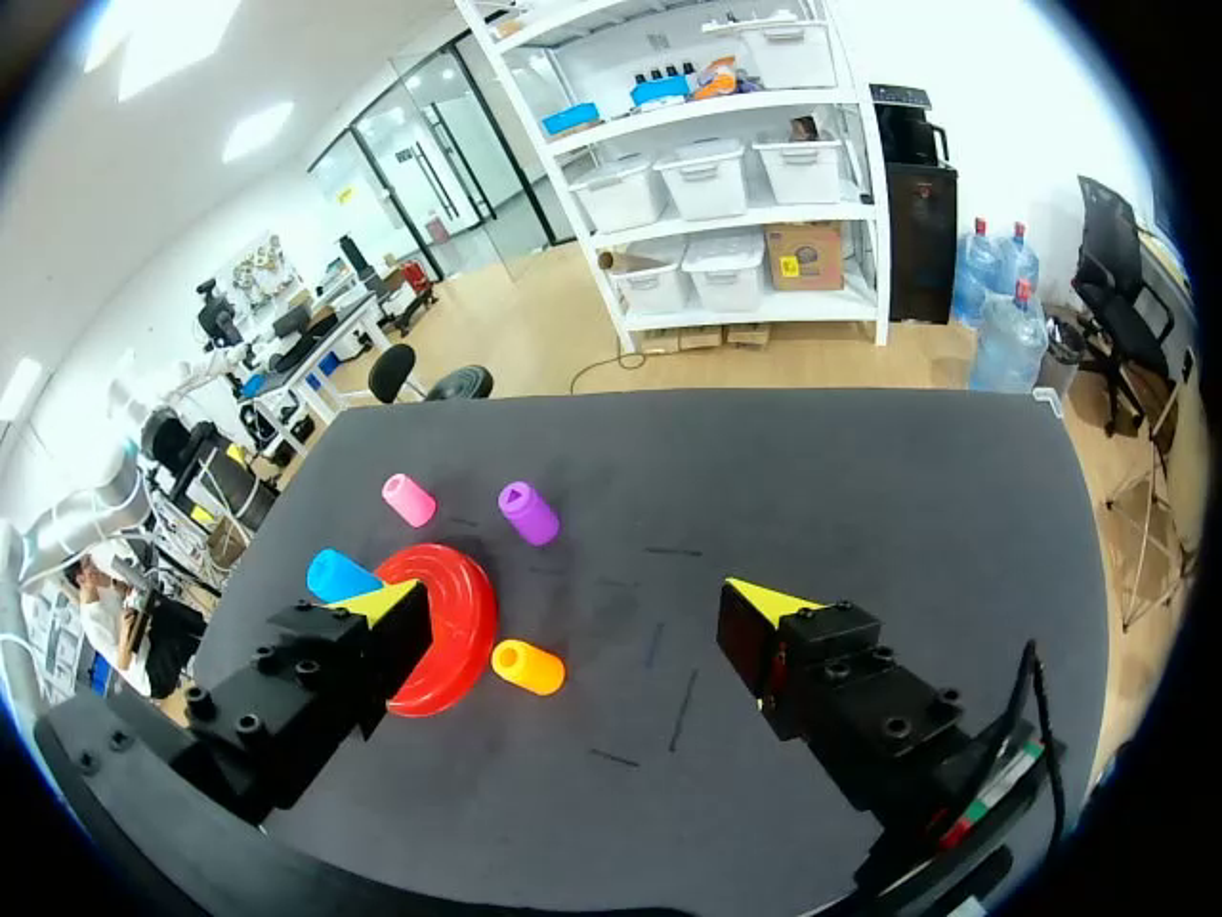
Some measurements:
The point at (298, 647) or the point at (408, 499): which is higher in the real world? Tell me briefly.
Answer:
The point at (298, 647) is higher.
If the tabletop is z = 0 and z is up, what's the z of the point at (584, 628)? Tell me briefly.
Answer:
Its height is 0 mm.
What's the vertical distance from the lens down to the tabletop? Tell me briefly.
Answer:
The camera is at 274 mm.
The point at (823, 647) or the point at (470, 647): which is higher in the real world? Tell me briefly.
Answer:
It's the point at (823, 647).
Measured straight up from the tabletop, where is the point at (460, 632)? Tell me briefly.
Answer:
It's 21 mm up.
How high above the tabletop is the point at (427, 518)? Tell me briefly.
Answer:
Its height is 0 mm.
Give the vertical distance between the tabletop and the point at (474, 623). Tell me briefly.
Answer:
It's 19 mm up.
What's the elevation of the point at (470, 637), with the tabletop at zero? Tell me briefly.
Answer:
Its height is 21 mm.
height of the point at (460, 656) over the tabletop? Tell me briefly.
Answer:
It's 21 mm up.
